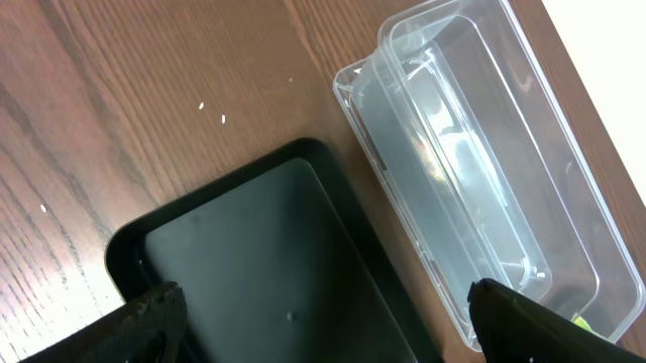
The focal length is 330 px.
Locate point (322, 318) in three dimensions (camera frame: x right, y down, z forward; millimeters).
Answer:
(-3, 125, 300)

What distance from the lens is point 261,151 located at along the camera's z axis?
0.997 ft

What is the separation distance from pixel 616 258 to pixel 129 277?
1.365ft

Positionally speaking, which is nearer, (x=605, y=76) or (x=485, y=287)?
(x=485, y=287)

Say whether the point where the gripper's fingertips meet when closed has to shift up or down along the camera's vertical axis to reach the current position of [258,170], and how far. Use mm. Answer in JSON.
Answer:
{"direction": "up", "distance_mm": 44}

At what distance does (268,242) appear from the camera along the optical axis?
29.4cm

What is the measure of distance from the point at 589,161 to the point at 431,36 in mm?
299

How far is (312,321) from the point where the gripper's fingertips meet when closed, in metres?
0.222

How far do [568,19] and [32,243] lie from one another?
0.630m

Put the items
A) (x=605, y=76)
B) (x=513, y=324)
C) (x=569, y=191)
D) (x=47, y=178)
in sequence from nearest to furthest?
(x=513, y=324) → (x=47, y=178) → (x=569, y=191) → (x=605, y=76)

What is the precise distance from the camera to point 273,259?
293mm

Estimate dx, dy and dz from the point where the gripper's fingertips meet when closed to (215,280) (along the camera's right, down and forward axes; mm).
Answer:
(-92, 50, 181)

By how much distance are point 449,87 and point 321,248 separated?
0.228m

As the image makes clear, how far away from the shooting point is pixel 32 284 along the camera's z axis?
240 millimetres

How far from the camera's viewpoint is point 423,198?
30.3cm

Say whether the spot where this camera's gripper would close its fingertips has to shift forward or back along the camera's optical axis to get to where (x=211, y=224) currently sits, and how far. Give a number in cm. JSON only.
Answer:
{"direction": "forward", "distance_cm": 18.5}

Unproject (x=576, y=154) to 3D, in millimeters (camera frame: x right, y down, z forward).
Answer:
(227, -25, 293)

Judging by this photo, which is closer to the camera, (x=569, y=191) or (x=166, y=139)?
(x=166, y=139)

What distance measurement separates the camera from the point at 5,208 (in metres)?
0.241

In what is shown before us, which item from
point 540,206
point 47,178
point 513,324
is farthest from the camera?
point 540,206

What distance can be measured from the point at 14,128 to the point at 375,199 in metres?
0.306

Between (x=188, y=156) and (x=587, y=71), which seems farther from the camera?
(x=587, y=71)

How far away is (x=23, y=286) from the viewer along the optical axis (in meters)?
0.238

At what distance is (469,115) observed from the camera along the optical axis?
36.2cm

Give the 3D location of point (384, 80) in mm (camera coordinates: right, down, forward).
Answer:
(46, -80, 257)

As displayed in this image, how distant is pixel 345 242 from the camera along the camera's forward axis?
31.6 centimetres

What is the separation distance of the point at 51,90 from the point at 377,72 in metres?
0.260
